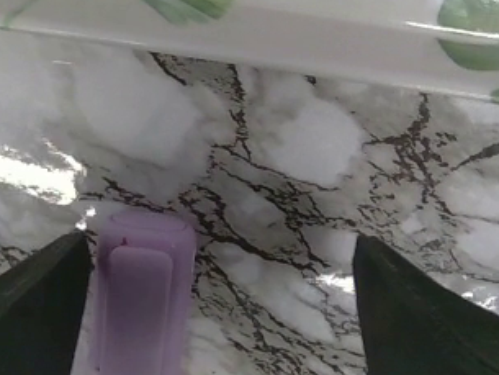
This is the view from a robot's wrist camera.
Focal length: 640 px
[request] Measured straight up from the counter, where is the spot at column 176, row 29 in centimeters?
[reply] 1.7
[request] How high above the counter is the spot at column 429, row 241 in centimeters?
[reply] 0.0
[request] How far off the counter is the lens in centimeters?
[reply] 15.3
